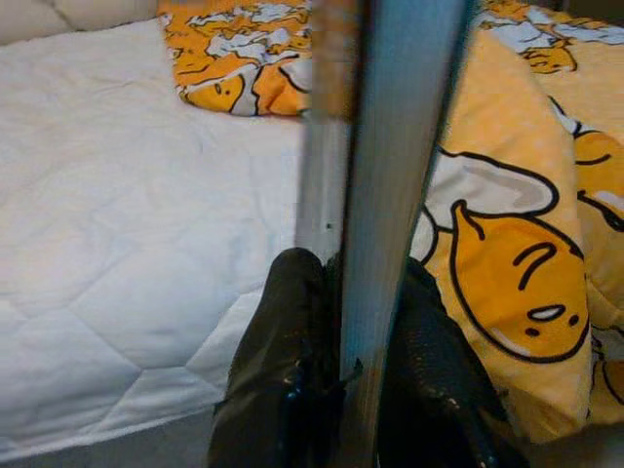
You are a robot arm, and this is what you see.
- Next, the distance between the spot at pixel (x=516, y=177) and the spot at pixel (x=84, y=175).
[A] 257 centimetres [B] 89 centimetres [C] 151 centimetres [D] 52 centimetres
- D
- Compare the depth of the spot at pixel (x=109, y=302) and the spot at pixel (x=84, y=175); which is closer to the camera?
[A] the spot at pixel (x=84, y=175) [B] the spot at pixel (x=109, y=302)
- B
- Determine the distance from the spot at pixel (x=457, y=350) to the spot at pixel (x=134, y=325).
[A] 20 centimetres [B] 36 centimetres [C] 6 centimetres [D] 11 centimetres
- B
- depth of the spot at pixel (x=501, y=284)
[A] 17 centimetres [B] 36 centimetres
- B
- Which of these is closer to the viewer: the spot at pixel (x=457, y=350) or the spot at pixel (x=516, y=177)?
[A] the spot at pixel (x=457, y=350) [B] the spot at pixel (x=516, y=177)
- A
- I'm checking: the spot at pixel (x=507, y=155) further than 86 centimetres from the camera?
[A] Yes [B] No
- B
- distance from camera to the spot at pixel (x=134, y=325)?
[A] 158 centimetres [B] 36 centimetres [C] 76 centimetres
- B
